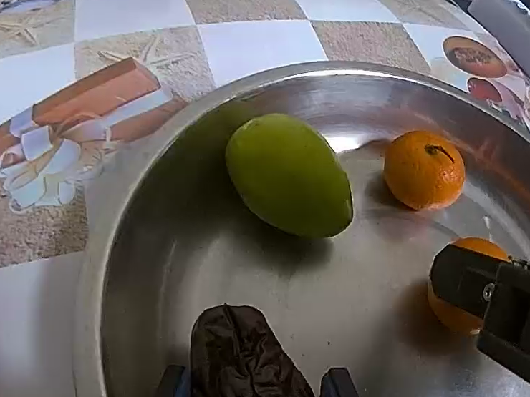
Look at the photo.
Query: Suppose someone mistakenly exchanged the positions of the green fruit @ (285, 170) and the small orange @ (424, 170). Would the small orange @ (424, 170) end up on the right or left of the green fruit @ (285, 170) from this camera's view?
Result: Left
Query: Is it accurate to tell a viewer of this photo that the green fruit @ (285, 170) sits on the left side of the small orange @ (424, 170)?
Result: Yes
